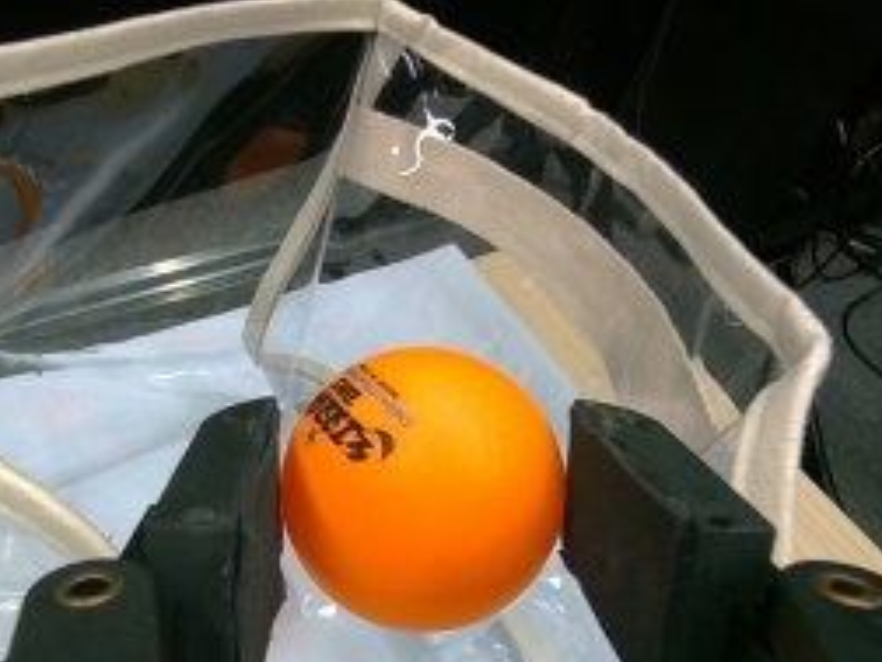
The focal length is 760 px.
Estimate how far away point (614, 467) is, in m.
0.09
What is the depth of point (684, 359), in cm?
19.0
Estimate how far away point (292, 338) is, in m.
0.35
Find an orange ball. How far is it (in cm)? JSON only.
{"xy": [421, 467], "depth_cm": 8.5}
